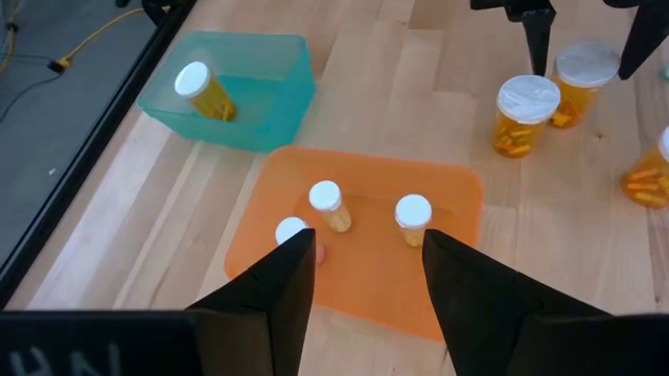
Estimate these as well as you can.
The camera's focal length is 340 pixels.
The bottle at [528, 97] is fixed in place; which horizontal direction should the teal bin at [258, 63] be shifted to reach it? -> Right.
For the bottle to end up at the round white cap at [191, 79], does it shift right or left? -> Left.
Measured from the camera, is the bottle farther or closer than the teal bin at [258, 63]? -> Closer.
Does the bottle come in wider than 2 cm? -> Yes.
